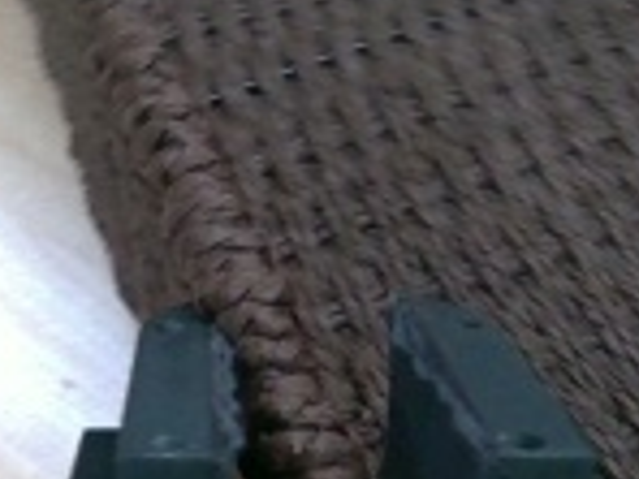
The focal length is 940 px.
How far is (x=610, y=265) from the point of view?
227mm

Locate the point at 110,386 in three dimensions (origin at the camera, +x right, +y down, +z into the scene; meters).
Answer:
(-0.050, 0.035, 0.217)

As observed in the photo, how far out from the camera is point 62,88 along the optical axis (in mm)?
260

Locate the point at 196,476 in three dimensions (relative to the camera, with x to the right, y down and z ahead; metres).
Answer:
(-0.010, 0.020, 0.076)

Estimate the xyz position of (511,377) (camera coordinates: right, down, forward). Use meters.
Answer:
(0.018, 0.013, 0.090)

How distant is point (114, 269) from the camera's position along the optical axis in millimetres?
232

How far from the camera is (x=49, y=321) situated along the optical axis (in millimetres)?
226

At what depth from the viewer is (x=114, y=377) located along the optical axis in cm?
21.8

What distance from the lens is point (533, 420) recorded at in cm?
8.2

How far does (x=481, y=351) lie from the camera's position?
9.5 centimetres

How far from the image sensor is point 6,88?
26.6 cm

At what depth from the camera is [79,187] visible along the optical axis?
248 millimetres
